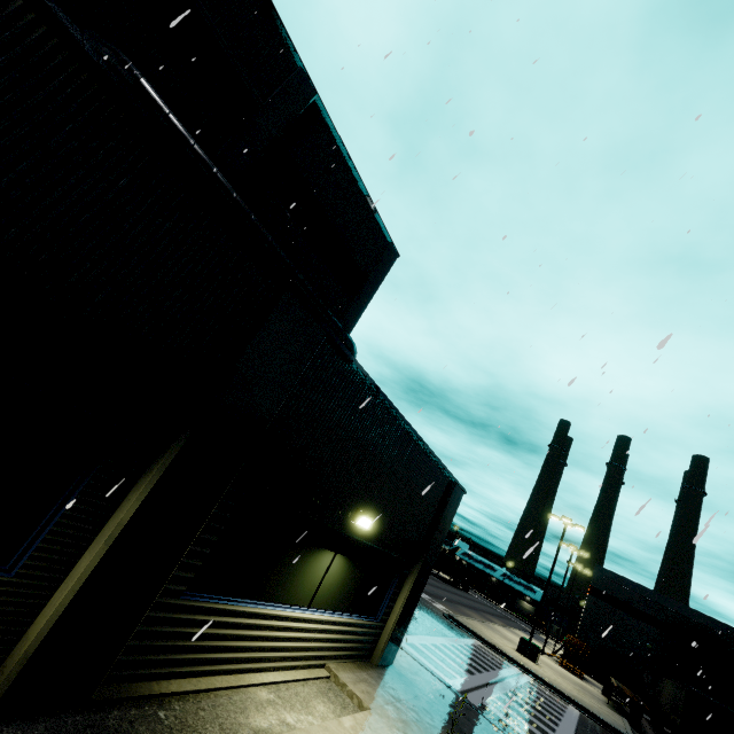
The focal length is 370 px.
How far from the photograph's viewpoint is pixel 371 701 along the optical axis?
716cm

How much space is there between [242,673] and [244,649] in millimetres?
445

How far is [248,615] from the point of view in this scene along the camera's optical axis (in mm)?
5715

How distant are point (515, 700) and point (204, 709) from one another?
49.8ft

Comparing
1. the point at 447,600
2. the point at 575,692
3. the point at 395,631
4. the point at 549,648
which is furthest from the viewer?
the point at 549,648

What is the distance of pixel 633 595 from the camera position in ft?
133

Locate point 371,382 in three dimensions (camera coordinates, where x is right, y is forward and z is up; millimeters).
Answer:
(71, 6512, -275)

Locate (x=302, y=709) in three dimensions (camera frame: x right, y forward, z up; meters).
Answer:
(-1.05, 5.96, -5.56)

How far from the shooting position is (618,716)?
933 inches

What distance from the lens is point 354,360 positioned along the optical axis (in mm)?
6066

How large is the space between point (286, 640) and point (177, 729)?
2474 millimetres

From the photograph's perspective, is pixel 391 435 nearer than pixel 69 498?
No

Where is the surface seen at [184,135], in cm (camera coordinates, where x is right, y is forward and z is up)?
(-491, 985, 620)

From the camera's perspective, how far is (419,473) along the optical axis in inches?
360

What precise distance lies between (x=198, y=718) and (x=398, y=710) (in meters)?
4.70

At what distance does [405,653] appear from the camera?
11.3m

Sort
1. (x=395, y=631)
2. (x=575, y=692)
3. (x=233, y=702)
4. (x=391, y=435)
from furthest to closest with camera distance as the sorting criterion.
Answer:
1. (x=575, y=692)
2. (x=395, y=631)
3. (x=391, y=435)
4. (x=233, y=702)

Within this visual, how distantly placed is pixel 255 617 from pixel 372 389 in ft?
13.6

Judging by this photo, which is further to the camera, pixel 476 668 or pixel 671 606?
pixel 671 606

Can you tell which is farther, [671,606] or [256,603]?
[671,606]

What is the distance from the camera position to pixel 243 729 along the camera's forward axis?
15.9ft

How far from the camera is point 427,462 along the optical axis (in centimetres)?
938

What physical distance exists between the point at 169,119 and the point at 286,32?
6.14 m
